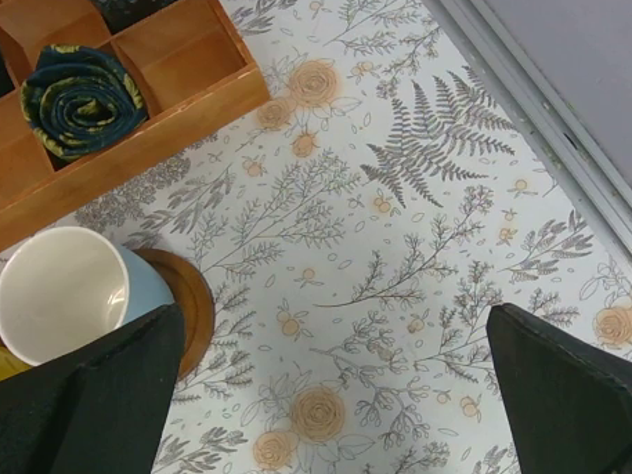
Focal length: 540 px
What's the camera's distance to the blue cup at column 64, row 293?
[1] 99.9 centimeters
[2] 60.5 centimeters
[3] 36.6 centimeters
3

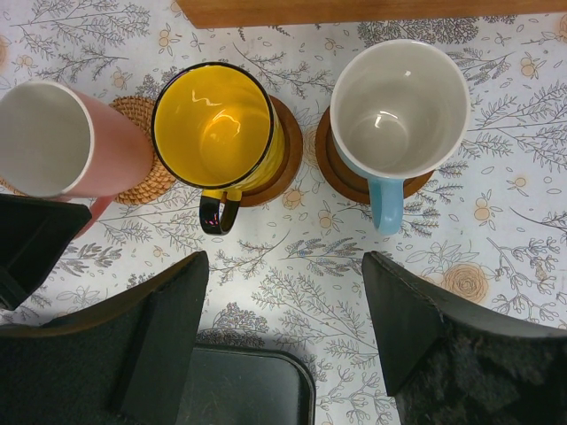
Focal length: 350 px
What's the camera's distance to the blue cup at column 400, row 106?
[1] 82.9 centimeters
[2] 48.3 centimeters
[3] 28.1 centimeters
3

